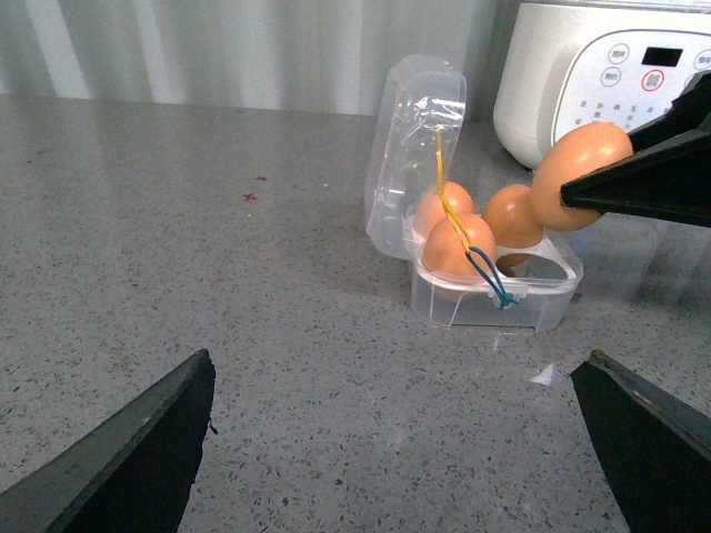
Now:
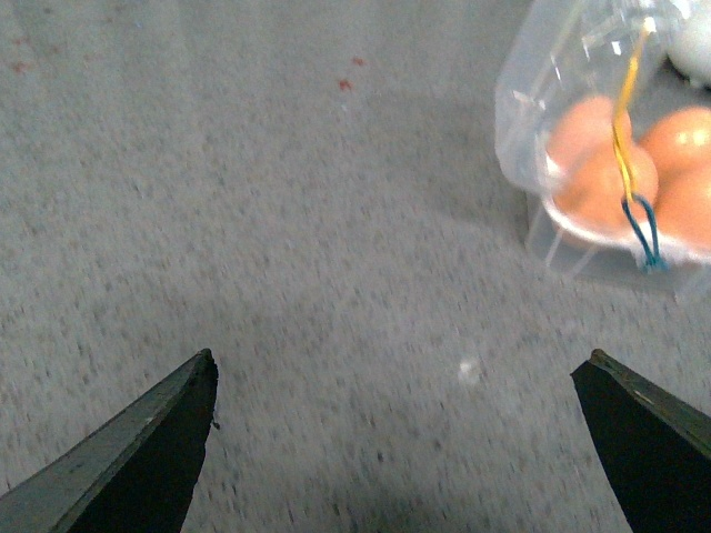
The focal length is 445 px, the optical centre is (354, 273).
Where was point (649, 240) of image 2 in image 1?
[494, 280]
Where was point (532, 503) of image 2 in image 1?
[426, 517]
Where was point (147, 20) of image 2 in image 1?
[66, 159]
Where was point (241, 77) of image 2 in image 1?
[155, 198]
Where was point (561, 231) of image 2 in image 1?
[433, 288]
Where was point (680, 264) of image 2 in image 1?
[527, 299]
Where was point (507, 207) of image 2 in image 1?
[392, 278]
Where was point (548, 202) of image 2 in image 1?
[417, 266]
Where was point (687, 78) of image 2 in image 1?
[531, 170]
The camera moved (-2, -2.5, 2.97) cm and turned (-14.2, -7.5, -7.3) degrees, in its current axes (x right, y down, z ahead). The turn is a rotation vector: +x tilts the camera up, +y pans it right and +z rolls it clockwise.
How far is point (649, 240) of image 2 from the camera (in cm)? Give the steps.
Match in image 1: (494, 280)
Lens distortion: small
Corrected for the turn = (494, 280) rotated by (14.2, 7.5, 7.3) degrees = (571, 189)
Parallax in x = 571 - 649 = -78 px
Pixels from centre = 571 - 354 = 217 px
Depth = (focal length * move right - pixels from centre * move ahead) / parallax = (445 * (-2) - 217 * 2.97) / (-78) = (-890 - 644.49) / (-78) = -1534.49 / (-78) = 19.7 cm
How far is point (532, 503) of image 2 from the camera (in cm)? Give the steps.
Match in image 1: (426, 517)
Lens distortion: small
Corrected for the turn = (426, 517) rotated by (14.2, 7.5, 7.3) degrees = (454, 402)
Parallax in y = 402 - 503 = -101 px
Pixels from centre = 402 - 273 = 129 px
Depth = (focal length * move down - pixels from centre * move ahead) / parallax = (445 * (-2.5) - 129 * 2.97) / (-101) = (-1112.5 - 383.13) / (-101) = -1495.63 / (-101) = 14.8 cm
